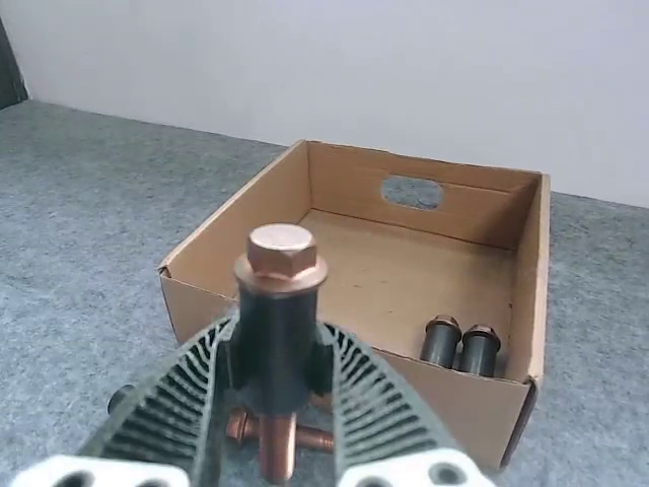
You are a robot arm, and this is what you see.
Measured from the camera, the closer of the spot at [333, 124] and the copper bolt at [281, 254] is the copper bolt at [281, 254].
The distance from the camera to the black sleeve at [272, 350] comes out to eleven centimetres.
Ranking the spot at [536, 57] and the spot at [54, 409] by depth, the farther comes out as the spot at [536, 57].
The nearer to the camera, of the spot at [265, 423] and the spot at [412, 31], is the spot at [265, 423].
The distance from the camera to the pale wall at [406, 61] comes out to forty-one centimetres.
The scene depth at the cardboard box at [343, 169] is thirty-seven centimetres.
